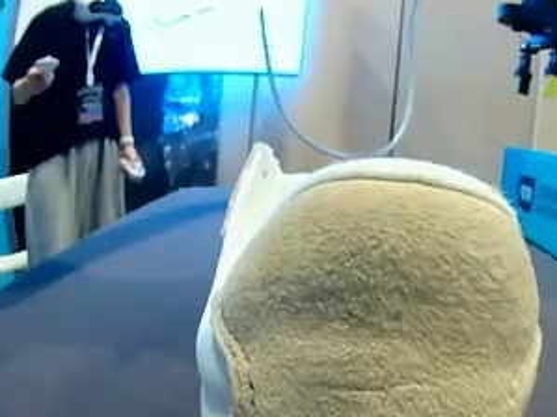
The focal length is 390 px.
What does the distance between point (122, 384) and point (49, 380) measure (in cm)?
5.2

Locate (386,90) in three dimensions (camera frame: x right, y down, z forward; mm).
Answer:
(494, -594, 1815)

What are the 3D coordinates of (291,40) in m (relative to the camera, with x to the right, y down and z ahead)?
(0.024, -0.828, 1.805)

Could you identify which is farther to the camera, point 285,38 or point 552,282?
point 285,38

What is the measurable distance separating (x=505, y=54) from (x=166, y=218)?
1.70 m

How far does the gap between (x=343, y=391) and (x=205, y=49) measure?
1887 millimetres

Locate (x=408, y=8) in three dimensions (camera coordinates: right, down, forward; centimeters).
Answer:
(56.6, -102.5, 169.8)

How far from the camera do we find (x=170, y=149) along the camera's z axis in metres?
2.18

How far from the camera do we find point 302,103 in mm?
1957

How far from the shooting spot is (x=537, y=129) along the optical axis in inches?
60.43

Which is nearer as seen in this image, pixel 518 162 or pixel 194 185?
pixel 518 162

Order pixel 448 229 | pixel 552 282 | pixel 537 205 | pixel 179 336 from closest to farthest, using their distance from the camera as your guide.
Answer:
pixel 448 229, pixel 179 336, pixel 552 282, pixel 537 205

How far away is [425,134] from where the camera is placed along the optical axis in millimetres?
1769

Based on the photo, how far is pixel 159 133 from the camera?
2.15 metres

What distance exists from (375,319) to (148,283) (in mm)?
324

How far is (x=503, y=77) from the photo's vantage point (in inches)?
61.56

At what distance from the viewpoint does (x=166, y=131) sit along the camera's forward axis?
2159 mm

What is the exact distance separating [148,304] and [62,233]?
130.7 centimetres

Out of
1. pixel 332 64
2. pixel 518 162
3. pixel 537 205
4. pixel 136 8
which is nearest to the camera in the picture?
pixel 537 205

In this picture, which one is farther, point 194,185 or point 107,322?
point 194,185

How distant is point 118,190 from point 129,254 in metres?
1.43

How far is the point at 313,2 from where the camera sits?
1854 mm

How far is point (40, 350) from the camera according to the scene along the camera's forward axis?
0.733ft
